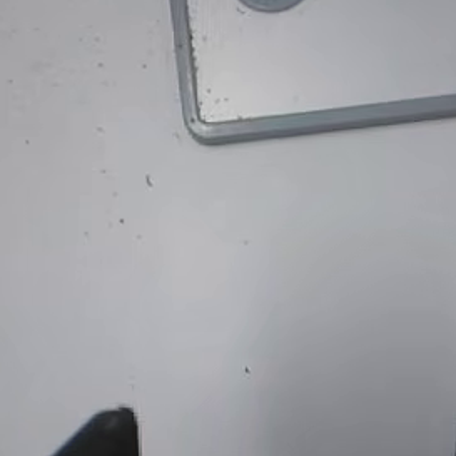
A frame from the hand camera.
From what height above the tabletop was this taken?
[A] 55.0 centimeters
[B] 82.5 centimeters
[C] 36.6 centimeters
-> C
